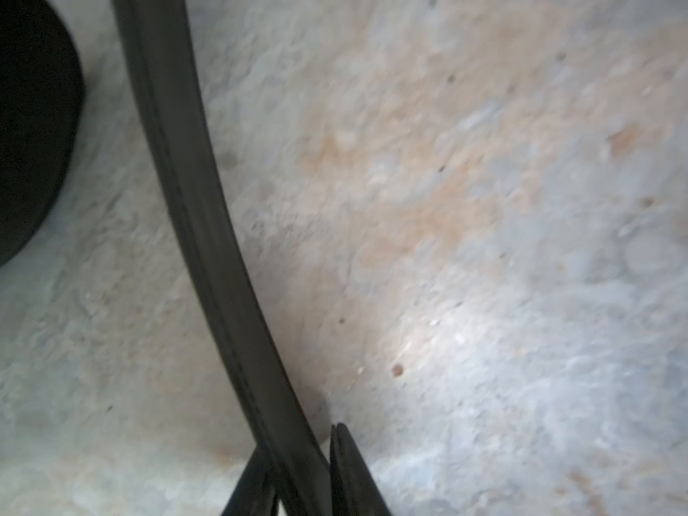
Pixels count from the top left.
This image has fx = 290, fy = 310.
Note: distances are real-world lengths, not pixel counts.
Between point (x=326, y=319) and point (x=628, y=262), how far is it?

9.2 cm.

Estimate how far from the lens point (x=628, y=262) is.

9.7 cm.

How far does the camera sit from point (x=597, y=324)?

10.0 cm.

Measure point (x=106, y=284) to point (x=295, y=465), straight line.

7.5 cm.

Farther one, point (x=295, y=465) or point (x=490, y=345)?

Point (x=490, y=345).

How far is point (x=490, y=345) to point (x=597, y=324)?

3.3 cm.

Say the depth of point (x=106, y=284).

8.2 cm.

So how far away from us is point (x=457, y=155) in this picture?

8.7 cm.

